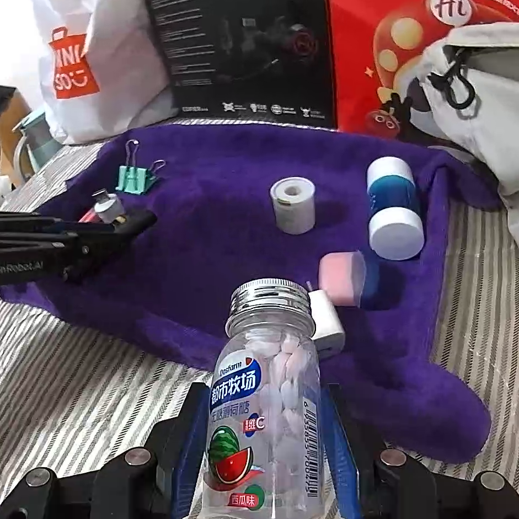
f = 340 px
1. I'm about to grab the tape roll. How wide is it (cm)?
Approx. 2.9 cm.
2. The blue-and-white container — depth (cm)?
Approx. 19.6 cm.
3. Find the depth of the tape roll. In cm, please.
Approx. 21.6 cm.
